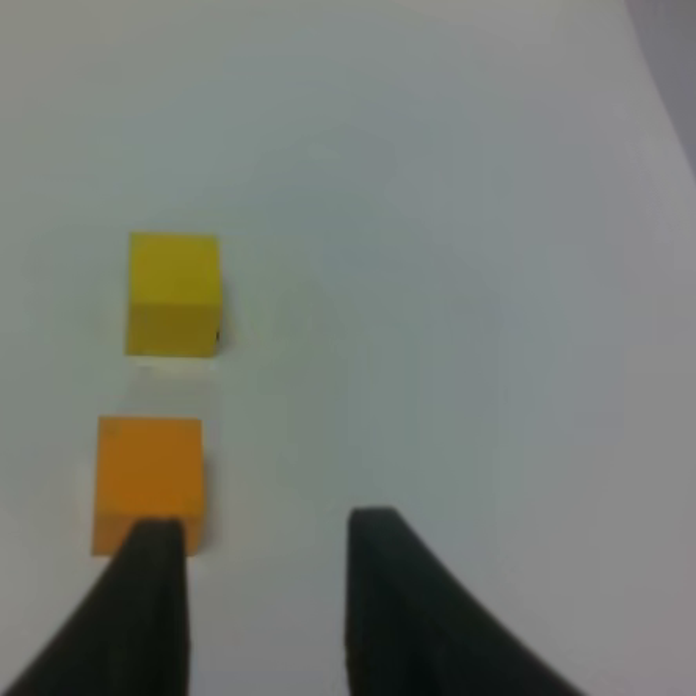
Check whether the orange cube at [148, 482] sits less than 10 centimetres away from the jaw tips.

No.

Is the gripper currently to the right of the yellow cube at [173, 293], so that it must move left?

Yes.

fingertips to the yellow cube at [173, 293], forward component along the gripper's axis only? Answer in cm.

27.9 centimetres.

